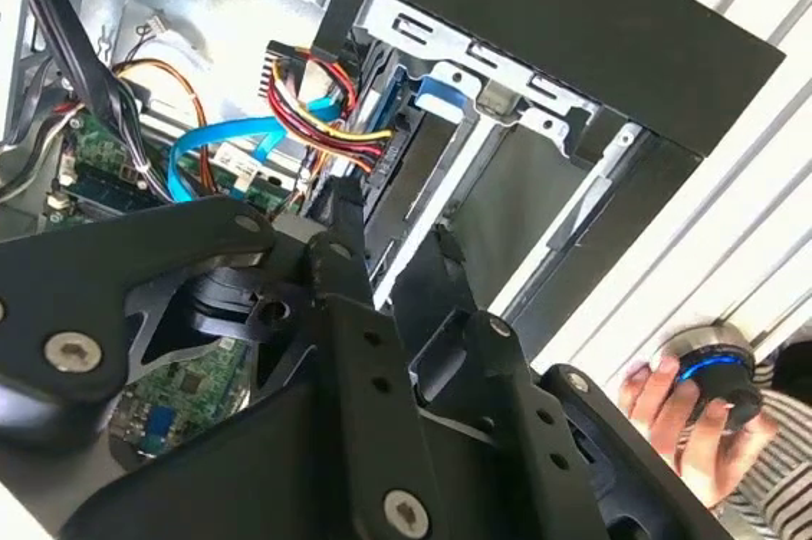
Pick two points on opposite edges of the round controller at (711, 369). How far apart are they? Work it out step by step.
Physical span: about 7.6 cm
Edges: (693, 330), (739, 427)
Span in the image = sqrt((739 - 693)^2 + (427 - 330)^2) = 107 px
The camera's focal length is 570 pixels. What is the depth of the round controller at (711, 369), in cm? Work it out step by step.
Depth = focal length * physical span / span in the image = 570 * 7.6 / 107 = 40.5 cm
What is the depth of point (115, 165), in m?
0.361
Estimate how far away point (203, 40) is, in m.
0.335
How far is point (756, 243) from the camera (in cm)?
39.5
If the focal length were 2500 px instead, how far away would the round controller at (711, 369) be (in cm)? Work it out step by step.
Depth = focal length * physical span / span in the image = 2500 * 7.6 / 107 = 177.6 cm
